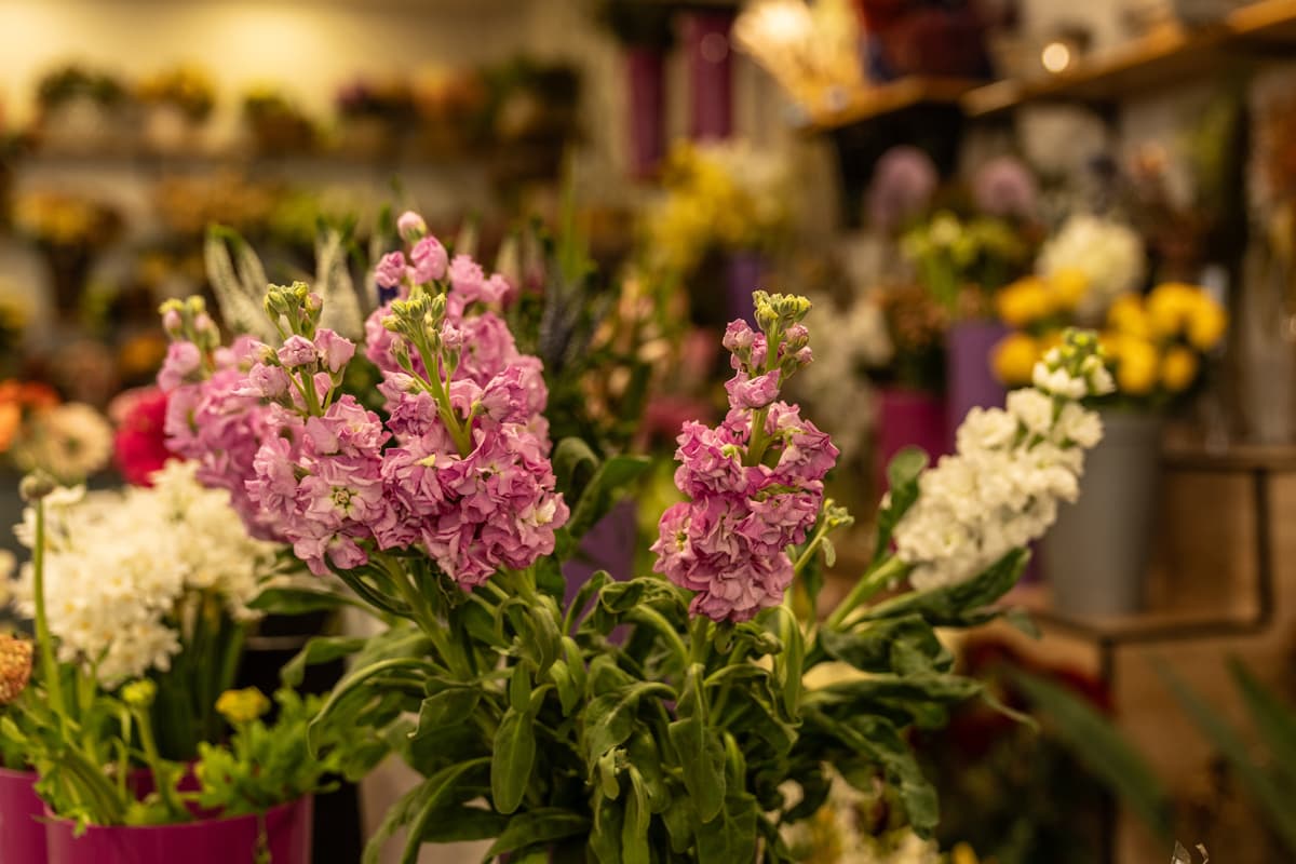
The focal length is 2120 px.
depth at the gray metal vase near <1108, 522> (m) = 2.56
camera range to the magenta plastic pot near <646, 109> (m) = 4.73
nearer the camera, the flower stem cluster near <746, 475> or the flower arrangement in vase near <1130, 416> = flower stem cluster
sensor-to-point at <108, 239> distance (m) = 5.37
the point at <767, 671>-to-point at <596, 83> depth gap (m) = 4.33
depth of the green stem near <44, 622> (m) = 1.38
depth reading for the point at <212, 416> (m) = 1.38
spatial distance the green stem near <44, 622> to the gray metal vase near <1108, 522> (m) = 1.51
